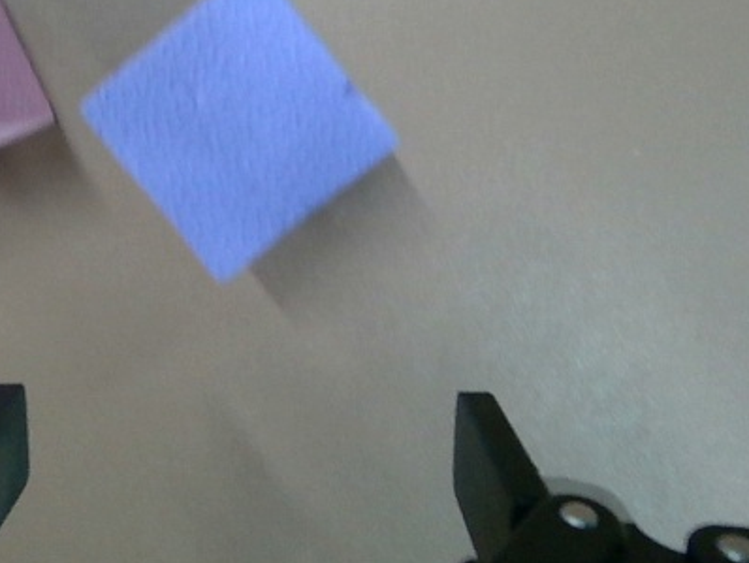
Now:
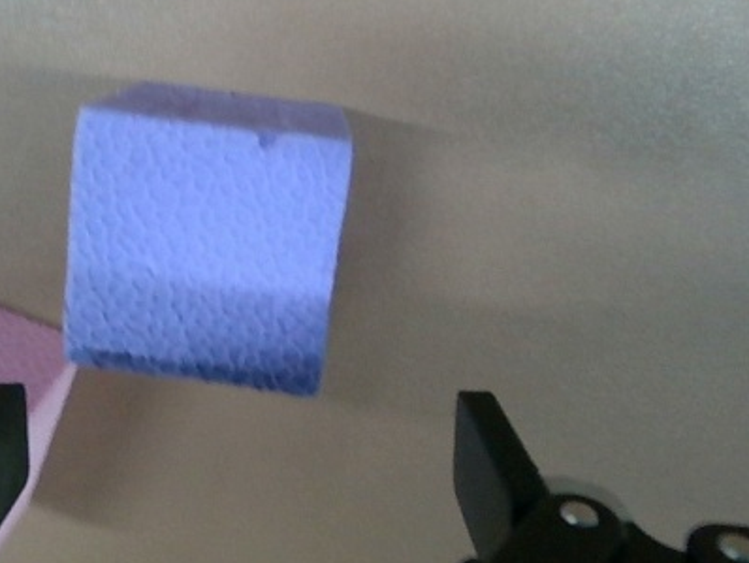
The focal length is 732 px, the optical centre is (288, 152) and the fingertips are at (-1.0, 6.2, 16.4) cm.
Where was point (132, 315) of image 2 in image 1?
[156, 122]
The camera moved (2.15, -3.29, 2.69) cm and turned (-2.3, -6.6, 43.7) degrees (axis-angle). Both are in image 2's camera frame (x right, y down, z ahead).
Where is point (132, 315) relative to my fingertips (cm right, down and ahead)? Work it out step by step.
In image 1: (156, 122)
Lens distortion: small
Without the rotation = (156, 122) rotated by (2.3, 6.6, -43.7) degrees = (239, 164)
Shift in y = 164 - 315 = -151 px
Pixels from centre = 164 - 152 = 12 px
Depth = (focal length * move down - pixels from centre * move ahead) / shift = (732 * (-3.29) - 12 * 2.69) / (-151) = (-2408.28 - 32.28) / (-151) = -2440.56 / (-151) = 16.2 cm
Right of the camera = (x - centre x) * depth / focal length = (132 - 288) * 16.2 / 732 = -3.5 cm
Down from the camera = (y - centre y) * depth / focal length = (315 - 152) * 16.2 / 732 = 3.6 cm
Offset = (right, down, depth) - fingertips = (-3.5, 3.6, 16.2) - (-1.0, 6.2, 16.4) = (-2.5, -2.6, -0.2) cm
Between the fingers? no
